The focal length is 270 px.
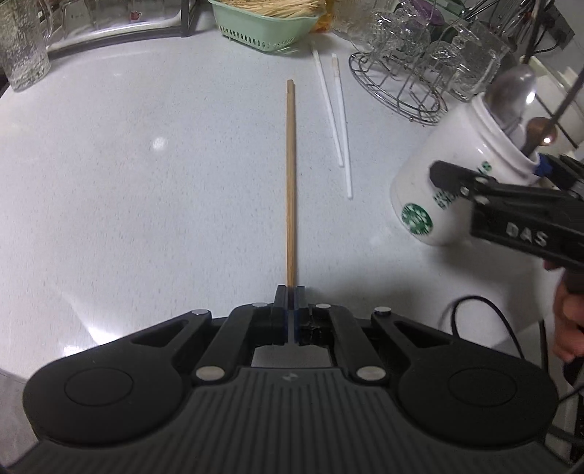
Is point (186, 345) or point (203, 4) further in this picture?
point (203, 4)

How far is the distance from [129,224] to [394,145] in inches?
10.99

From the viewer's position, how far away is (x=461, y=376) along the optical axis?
5.3 cm

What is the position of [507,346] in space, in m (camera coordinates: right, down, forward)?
(0.239, 0.129, 0.211)

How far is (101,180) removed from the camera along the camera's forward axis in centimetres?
19.5

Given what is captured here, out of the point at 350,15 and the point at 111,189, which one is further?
the point at 350,15

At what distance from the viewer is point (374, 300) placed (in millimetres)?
204

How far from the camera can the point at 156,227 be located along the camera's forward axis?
0.625ft

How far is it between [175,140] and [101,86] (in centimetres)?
15.7

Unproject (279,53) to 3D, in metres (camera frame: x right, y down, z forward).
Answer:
(-0.017, -0.247, 0.326)

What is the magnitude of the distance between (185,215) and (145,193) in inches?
1.66

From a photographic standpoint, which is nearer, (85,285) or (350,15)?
(85,285)

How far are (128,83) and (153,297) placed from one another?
0.843 ft

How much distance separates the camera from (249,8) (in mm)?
278

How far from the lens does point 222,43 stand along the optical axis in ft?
1.037

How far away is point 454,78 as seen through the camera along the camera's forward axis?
0.324m

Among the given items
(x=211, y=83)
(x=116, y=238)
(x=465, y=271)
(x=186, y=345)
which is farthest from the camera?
(x=211, y=83)

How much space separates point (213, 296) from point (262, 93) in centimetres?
22.3

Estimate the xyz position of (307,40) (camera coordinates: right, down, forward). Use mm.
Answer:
(27, -305, 363)

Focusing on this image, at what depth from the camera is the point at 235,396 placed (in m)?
0.053

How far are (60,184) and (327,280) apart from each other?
0.832ft

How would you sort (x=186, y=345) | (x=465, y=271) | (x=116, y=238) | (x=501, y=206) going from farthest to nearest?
(x=465, y=271)
(x=116, y=238)
(x=501, y=206)
(x=186, y=345)

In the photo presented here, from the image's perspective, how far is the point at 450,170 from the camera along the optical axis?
16.1 cm
